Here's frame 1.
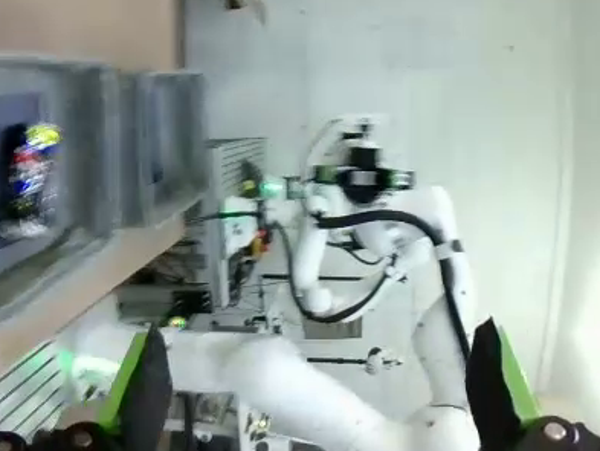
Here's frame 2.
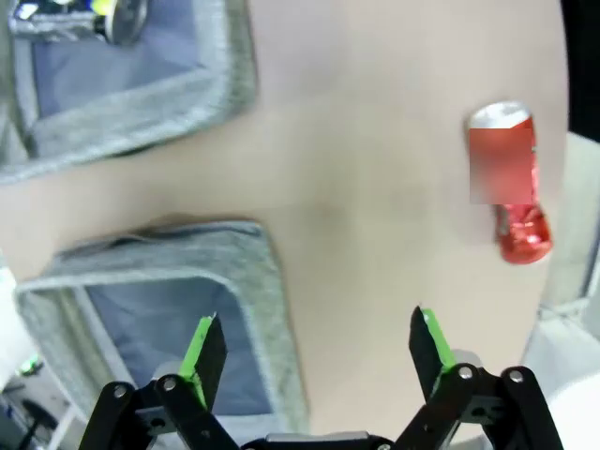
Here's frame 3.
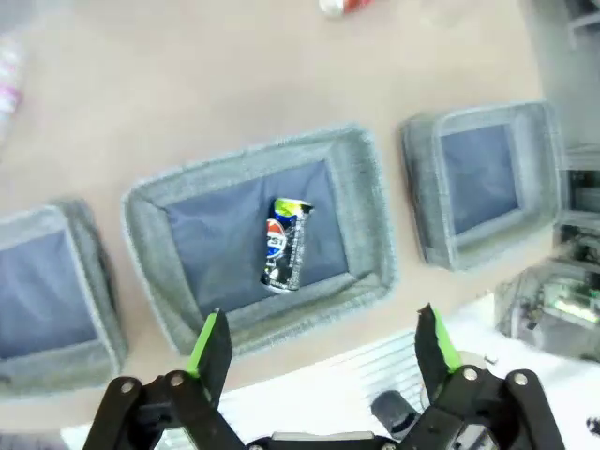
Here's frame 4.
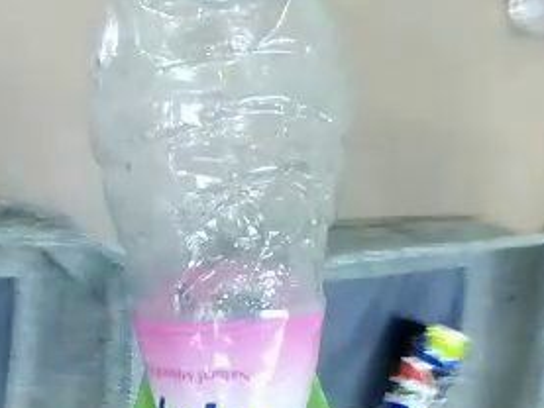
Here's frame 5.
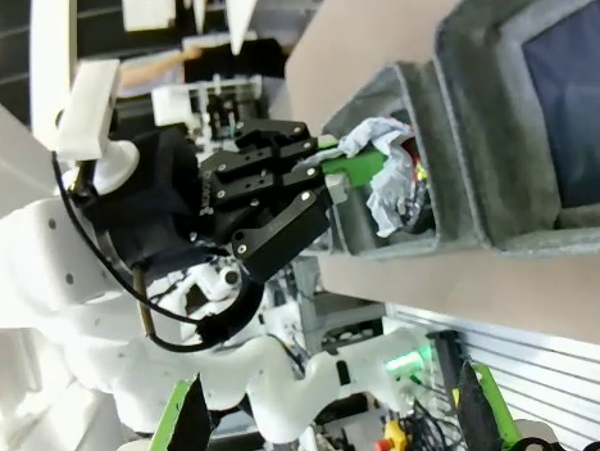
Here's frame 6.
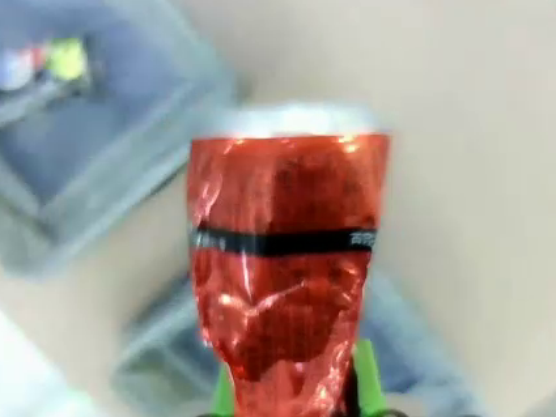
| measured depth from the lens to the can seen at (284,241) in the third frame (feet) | 1.3 |
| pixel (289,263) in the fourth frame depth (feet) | 0.4 |
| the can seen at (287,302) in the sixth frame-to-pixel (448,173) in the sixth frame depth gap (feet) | 1.0 |
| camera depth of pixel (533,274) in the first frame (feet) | 11.4 |
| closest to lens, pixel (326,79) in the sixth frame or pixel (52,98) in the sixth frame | pixel (52,98) in the sixth frame |
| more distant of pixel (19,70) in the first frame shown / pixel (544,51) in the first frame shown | pixel (544,51) in the first frame shown |
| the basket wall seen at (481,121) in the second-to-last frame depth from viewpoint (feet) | 1.4 |
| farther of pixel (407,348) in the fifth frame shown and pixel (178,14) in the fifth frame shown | pixel (178,14) in the fifth frame shown |
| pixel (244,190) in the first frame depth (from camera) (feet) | 7.4 |
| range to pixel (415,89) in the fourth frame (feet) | 1.7 |
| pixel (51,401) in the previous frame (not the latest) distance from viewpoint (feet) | 10.5 |
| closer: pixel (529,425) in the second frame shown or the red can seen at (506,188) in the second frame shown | pixel (529,425) in the second frame shown |
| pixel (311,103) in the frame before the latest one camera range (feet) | 3.5 |
